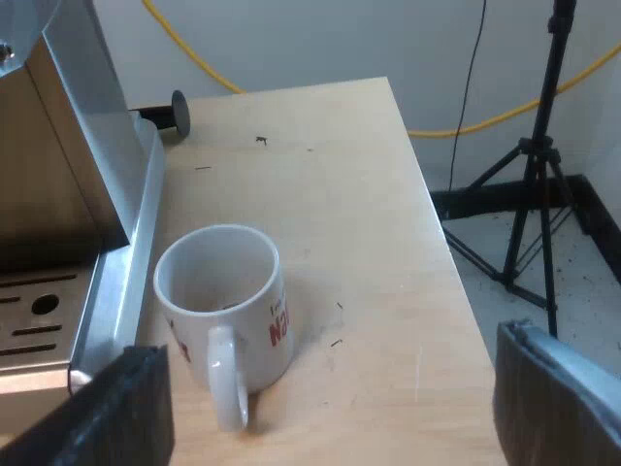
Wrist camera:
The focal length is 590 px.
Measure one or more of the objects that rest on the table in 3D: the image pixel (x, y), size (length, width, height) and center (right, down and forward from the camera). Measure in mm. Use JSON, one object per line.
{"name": "white mug", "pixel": [220, 288], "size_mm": [115, 80, 94], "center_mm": [-48, 68, 406]}

